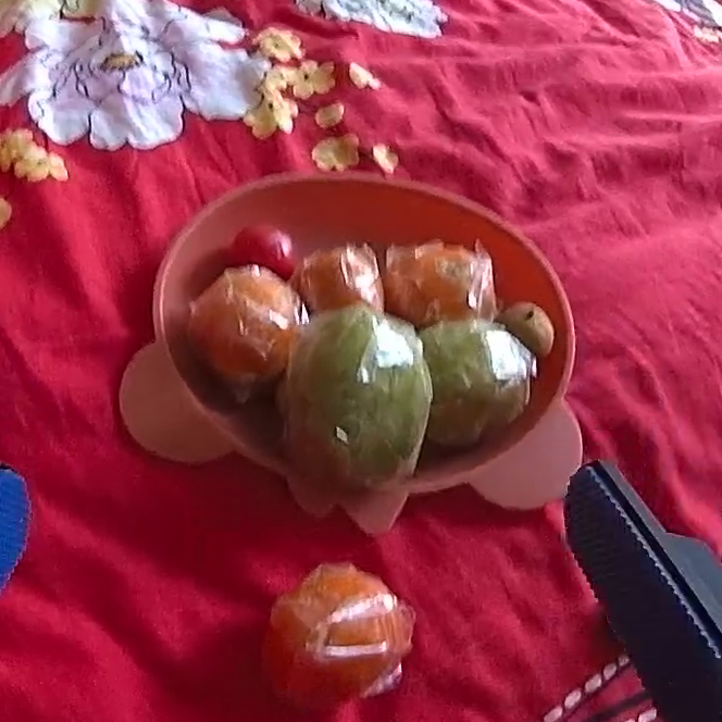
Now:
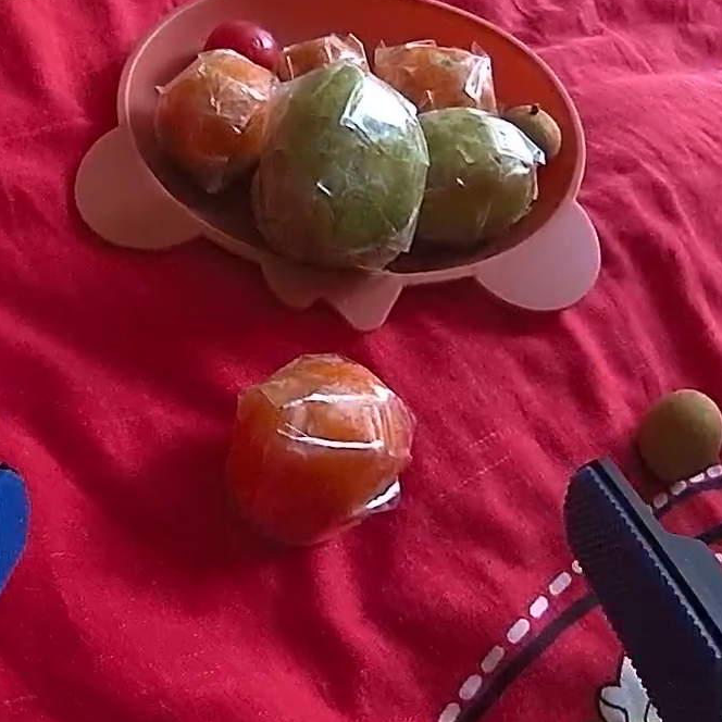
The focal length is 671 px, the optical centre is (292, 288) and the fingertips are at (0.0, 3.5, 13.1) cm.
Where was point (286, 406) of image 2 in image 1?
[313, 628]
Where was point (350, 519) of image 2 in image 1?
[361, 695]
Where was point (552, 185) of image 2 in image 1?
[543, 385]
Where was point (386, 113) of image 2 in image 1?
[396, 356]
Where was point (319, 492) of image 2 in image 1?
[337, 682]
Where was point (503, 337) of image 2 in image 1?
[494, 530]
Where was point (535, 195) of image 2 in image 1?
[527, 400]
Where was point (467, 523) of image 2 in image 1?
[456, 689]
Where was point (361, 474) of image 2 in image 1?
[371, 665]
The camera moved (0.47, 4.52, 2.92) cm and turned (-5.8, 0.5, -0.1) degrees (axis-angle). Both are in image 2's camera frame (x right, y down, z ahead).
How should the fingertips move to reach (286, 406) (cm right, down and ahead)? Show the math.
In image 1: (313, 628)
Lens distortion: too large to triangulate
Depth ≈ 13.4 cm
Right of the camera = (x − centre x) × depth ÷ focal length = (286 − 292) × 13.4 ÷ 671 = -0.1 cm
Down from the camera = (y − centre y) × depth ÷ focal length = (406 − 288) × 13.4 ÷ 671 = 2.4 cm
Offset = (right, down, depth) − fingertips = (-0.1, 2.4, 13.4) − (0.0, 3.5, 13.1) = (-0.1, -1.1, 0.3) cm
Would the fingertips close on that exact spot? maybe
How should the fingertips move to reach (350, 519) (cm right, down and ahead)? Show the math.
In image 1: (361, 695)
Lens distortion: too large to triangulate
Depth ≈ 14.1 cm
Right of the camera ≈ 1.3 cm
Down from the camera ≈ 5.1 cm
Offset = (right, down, depth) − fingertips = (1.3, 5.1, 14.1) − (0.0, 3.5, 13.1) = (1.3, 1.6, 1.0) cm
Would the fingertips close on that exact spot? no
